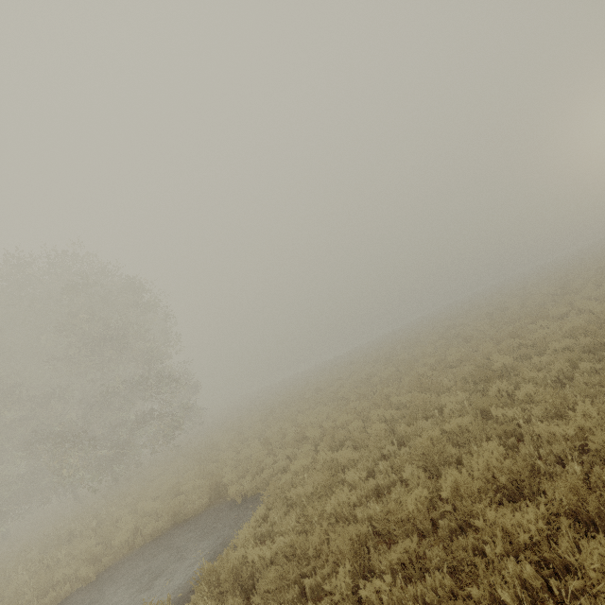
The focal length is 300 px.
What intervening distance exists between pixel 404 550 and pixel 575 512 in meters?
2.25

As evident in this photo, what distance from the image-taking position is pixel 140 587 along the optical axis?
24.3 ft

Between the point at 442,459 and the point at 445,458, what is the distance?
134 millimetres

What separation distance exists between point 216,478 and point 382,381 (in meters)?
9.45

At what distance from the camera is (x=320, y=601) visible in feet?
15.1

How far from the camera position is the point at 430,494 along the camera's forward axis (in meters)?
5.53

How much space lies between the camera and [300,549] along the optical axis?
529 centimetres

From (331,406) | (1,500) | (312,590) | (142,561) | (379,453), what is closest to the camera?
(312,590)

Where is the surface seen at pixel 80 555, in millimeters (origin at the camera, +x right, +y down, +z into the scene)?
(-7380, 8418, 10070)

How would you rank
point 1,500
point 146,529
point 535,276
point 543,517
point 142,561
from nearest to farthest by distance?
point 543,517 < point 142,561 < point 146,529 < point 1,500 < point 535,276

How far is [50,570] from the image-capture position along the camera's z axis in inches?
401

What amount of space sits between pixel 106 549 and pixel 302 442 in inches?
288

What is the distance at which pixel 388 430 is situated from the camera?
28.8ft

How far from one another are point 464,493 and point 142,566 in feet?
29.4

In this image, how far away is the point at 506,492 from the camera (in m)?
4.79

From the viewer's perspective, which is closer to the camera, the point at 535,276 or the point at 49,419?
the point at 49,419

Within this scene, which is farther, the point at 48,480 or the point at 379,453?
the point at 48,480

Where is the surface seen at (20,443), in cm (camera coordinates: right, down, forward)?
(-1450, 726, 1554)

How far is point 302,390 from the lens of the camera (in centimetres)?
2614

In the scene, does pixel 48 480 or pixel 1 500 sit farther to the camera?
pixel 48 480

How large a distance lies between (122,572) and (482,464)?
10119 mm

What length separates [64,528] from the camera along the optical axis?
14.3 meters

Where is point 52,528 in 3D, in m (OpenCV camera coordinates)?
(-11.59, 10.50, 14.02)
